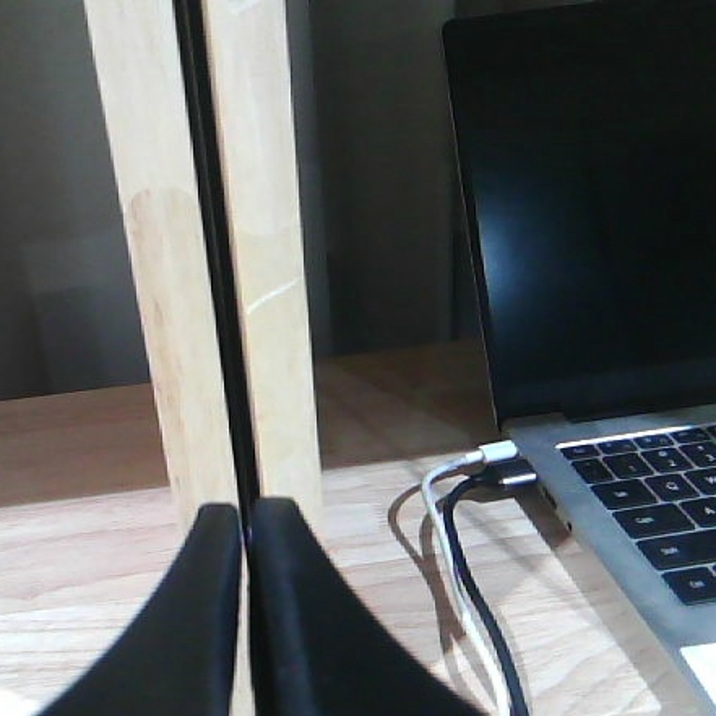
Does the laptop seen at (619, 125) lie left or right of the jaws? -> right
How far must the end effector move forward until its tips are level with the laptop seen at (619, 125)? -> 334 millimetres
